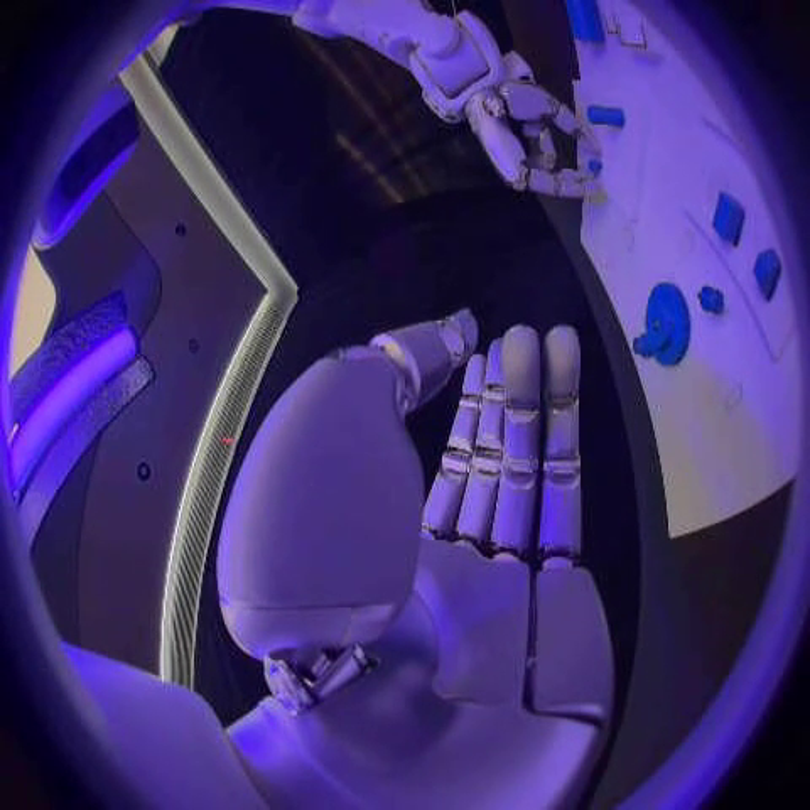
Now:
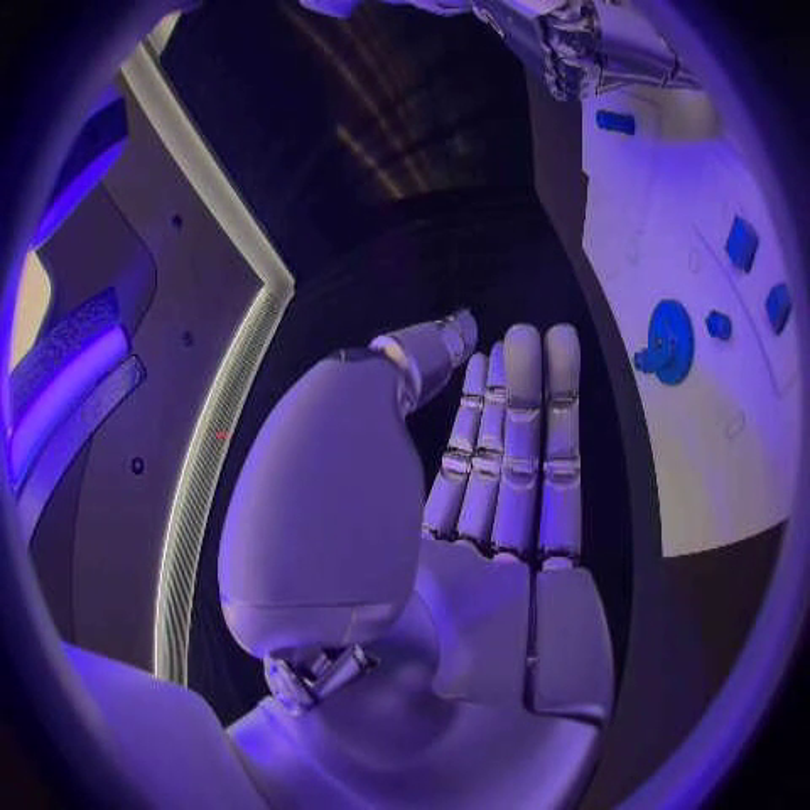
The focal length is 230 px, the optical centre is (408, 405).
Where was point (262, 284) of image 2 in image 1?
[265, 291]
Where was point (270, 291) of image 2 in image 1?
[274, 298]
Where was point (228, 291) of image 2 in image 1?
[232, 298]
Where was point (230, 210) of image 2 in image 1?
[232, 218]
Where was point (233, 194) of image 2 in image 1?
[235, 203]
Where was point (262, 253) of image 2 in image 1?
[265, 261]
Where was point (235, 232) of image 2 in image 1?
[238, 240]
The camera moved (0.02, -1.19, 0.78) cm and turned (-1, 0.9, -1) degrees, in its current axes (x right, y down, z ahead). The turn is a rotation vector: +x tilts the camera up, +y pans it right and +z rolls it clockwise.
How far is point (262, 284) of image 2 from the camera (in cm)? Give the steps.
Same point in image 1: (265, 291)
Lens distortion: too large to triangulate
Estimated depth ~ 168.3 cm
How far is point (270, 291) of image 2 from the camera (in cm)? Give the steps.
Same point in image 1: (274, 298)
Lens distortion: too large to triangulate
Estimated depth ~ 172.6 cm
